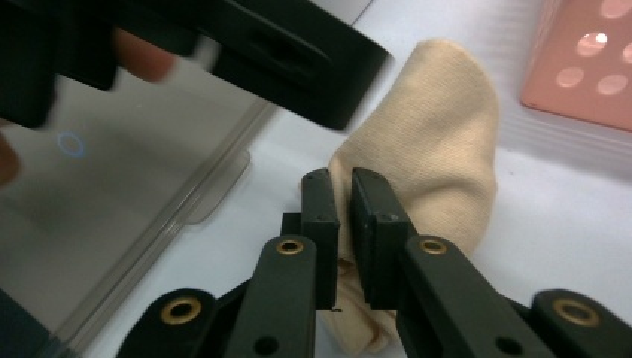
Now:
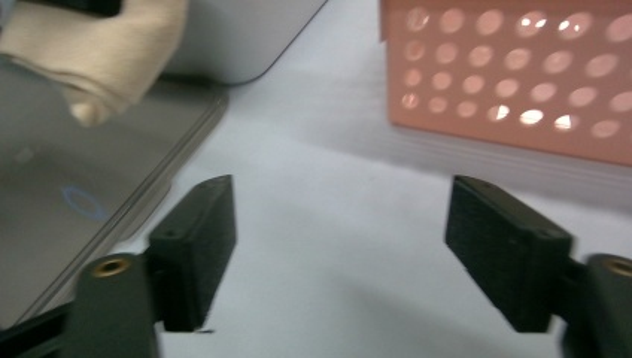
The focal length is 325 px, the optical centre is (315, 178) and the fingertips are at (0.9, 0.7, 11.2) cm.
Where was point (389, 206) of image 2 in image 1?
[544, 210]
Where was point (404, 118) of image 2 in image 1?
[547, 100]
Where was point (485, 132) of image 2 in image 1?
out of view
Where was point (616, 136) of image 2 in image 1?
out of view
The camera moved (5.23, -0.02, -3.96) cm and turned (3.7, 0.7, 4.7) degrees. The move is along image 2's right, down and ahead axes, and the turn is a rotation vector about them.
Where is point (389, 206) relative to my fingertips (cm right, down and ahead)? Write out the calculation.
Match in image 1: (544, 210)
Lens distortion: small
Without the rotation = (544, 210) rotated by (-3.7, -0.7, -4.7) degrees = (542, 212)
Disparity in x = 542 - 389 = 153 px
Pixels from centre = 542 - 315 = 227 px
Depth = (focal length * move right - pixels from centre * move ahead) / disparity = (325 * 5.23 - 227 * (-3.96)) / 153 = (1699.75 - (-898.92)) / 153 = 2598.67 / 153 = 17.0 cm
Right of the camera = (x - centre x) * depth / focal length = (389 - 315) * 17.0 / 325 = 3.9 cm
Down from the camera = (y - centre y) * depth / focal length = (206 - 178) * 17.0 / 325 = 1.5 cm
From the fingertips = (right, down, depth) - fingertips = (3.9, 1.5, 17.0) - (0.9, 0.7, 11.2) = (3.0, 0.8, 5.8) cm
Is that point where the fingertips would close? no
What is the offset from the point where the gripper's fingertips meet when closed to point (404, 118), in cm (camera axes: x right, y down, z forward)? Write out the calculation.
Match in image 1: (547, 100)
Lens distortion: small
Without the rotation = (547, 100) rotated by (-3.7, -0.7, -4.7) degrees = (532, 104)
Disparity in x = 532 - 404 = 128 px
Pixels from centre = 532 - 315 = 217 px
Depth = (focal length * move right - pixels from centre * move ahead) / disparity = (325 * 5.23 - 217 * (-3.96)) / 128 = (1699.75 - (-859.32)) / 128 = 2559.07 / 128 = 20.0 cm
Right of the camera = (x - centre x) * depth / focal length = (404 - 315) * 20.0 / 325 = 5.5 cm
Down from the camera = (y - centre y) * depth / focal length = (118 - 178) * 20.0 / 325 = -3.7 cm
From the fingertips = (right, down, depth) - fingertips = (5.5, -3.7, 20.0) - (0.9, 0.7, 11.2) = (4.6, -4.4, 8.8) cm
Is that point where the fingertips would close? no
